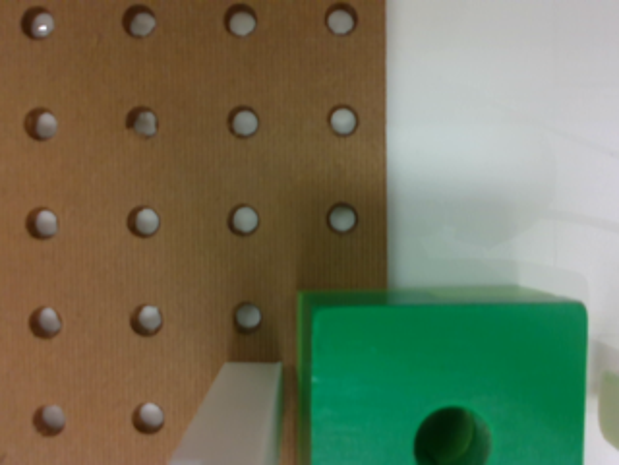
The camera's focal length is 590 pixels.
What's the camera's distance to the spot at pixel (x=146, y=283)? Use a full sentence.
The range from the camera to the spot at pixel (x=146, y=283) is 0.153 metres.
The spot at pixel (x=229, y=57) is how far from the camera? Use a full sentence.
The camera sees the spot at pixel (x=229, y=57) at a depth of 0.150 metres.
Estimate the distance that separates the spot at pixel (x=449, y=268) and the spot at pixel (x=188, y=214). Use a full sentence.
Between the spot at pixel (x=449, y=268) and the spot at pixel (x=188, y=214), the distance is 0.069 metres.
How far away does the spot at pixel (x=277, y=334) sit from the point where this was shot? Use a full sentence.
Judging by eye, the spot at pixel (x=277, y=334) is 0.153 metres from the camera.
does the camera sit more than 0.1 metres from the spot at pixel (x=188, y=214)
yes
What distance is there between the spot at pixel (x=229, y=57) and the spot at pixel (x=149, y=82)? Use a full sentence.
From the spot at pixel (x=229, y=57) to the spot at pixel (x=149, y=82) it is 0.021 metres.
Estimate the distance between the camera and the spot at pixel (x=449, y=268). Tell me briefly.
The spot at pixel (x=449, y=268) sits 0.155 metres from the camera.
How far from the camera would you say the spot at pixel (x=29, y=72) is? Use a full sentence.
The z-distance from the camera to the spot at pixel (x=29, y=72) is 0.150 metres.
